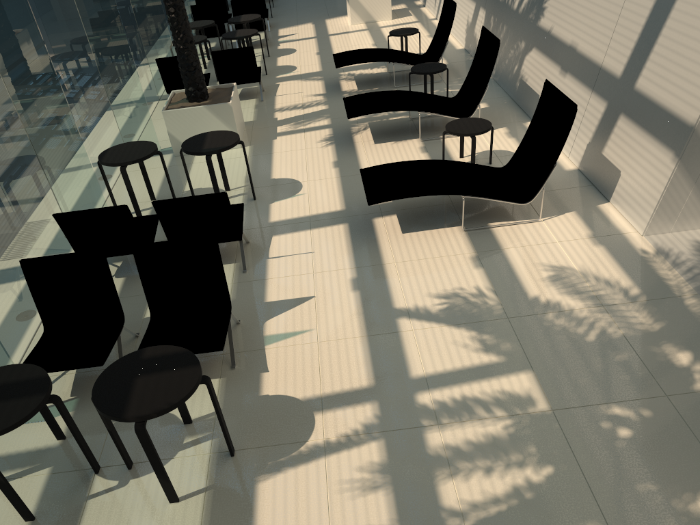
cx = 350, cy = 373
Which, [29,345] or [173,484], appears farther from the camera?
[29,345]

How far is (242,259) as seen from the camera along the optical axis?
6120 millimetres

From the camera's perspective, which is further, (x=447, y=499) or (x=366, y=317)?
(x=366, y=317)

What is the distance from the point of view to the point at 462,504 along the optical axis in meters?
3.73

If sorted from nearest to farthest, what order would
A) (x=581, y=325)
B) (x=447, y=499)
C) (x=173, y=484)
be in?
(x=447, y=499), (x=173, y=484), (x=581, y=325)

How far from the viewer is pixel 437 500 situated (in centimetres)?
377

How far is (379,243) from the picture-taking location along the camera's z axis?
6.30 m

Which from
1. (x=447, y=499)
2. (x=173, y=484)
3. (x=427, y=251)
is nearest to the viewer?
(x=447, y=499)

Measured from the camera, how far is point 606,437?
4018 mm

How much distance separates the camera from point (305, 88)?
1078cm

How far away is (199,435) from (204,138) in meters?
4.18

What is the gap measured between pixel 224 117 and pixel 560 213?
4968mm

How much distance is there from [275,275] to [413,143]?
3.56 meters

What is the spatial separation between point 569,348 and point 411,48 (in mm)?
9863

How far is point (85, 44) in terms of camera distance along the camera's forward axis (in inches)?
307

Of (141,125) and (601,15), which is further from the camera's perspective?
(141,125)

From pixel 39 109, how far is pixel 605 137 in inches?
233

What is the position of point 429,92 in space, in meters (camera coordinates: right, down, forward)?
(1.32, -4.67, 9.91)

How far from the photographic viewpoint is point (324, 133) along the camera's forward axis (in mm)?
8937

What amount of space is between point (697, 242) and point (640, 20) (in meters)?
2.38

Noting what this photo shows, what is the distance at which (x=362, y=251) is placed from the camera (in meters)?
6.20

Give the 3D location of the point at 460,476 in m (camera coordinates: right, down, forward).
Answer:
(0.72, 0.68, 3.89)

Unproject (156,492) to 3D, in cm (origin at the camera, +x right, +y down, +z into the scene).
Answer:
(-131, 81, 404)
